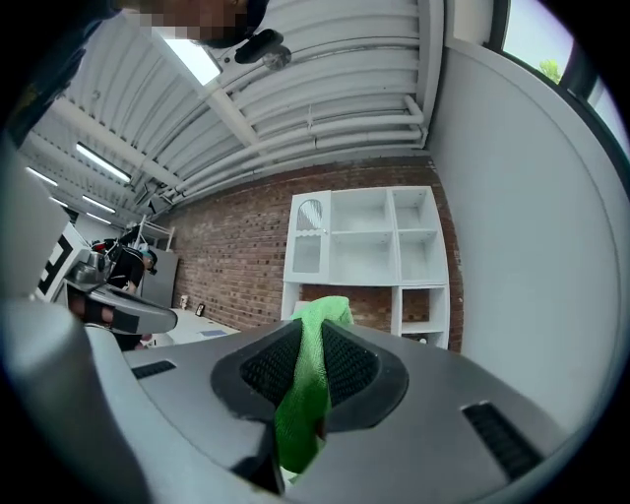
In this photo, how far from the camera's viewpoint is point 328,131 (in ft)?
3.704

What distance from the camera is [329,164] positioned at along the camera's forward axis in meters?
1.522

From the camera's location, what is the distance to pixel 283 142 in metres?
1.264

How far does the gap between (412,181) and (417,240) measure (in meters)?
0.658

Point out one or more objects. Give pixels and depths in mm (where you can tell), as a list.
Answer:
- white cubby shelf (365, 258): 1091 mm
- crumpled bright green cloth (303, 395)

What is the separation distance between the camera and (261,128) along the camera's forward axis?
1.405 metres

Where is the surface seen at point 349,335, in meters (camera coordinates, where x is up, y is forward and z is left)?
(-0.053, 0.083, -0.021)

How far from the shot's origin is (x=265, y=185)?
172.2 cm

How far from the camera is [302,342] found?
0.329 feet

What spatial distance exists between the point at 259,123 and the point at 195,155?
1.239m

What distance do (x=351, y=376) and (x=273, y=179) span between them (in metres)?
1.970

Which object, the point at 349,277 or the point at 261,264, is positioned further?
the point at 261,264

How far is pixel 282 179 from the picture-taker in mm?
1662

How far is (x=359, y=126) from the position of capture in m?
1.024

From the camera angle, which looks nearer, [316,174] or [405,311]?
[405,311]

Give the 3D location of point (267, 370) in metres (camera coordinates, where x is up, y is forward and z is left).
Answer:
(-0.066, 0.065, 0.026)

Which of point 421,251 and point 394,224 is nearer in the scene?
point 394,224

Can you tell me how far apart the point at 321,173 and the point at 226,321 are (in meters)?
1.903
